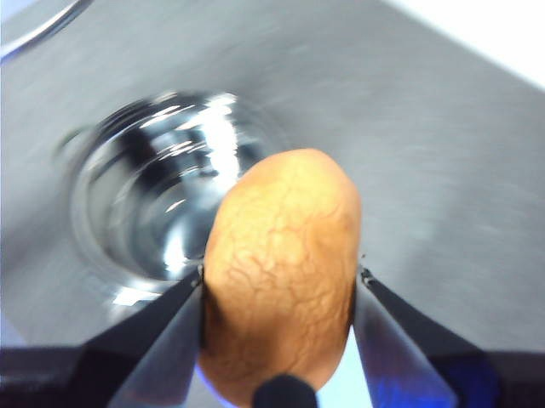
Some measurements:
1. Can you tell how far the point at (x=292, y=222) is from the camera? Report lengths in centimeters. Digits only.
10.8
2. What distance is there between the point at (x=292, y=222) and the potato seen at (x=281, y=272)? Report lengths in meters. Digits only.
0.015
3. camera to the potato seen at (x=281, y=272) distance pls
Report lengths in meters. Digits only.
0.103
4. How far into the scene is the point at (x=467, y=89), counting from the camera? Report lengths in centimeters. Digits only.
62.4
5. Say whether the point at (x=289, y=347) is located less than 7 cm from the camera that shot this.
No
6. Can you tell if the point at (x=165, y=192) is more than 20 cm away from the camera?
Yes
